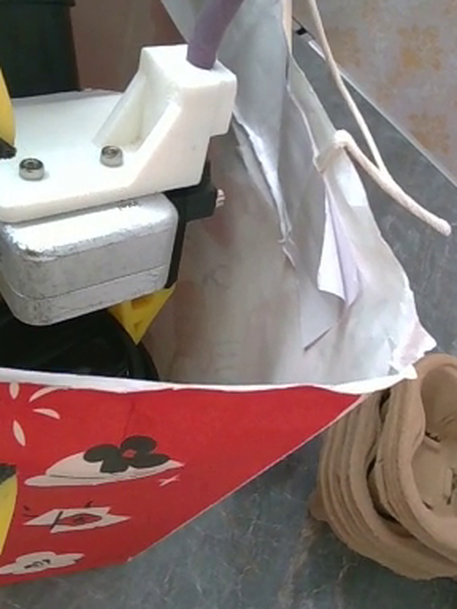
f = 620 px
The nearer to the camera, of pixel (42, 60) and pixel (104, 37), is pixel (42, 60).
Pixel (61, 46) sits 7.4 in from the camera.
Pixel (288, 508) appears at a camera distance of 15.6 in.
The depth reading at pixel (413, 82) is 27.0 in.
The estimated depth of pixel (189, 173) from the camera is 6.1 in.
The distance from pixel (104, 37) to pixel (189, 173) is 4.6 in.
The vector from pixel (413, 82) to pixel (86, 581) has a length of 23.6 in.
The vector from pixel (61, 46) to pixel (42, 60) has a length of 0.3 in.
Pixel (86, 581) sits 13.0 in from the camera.
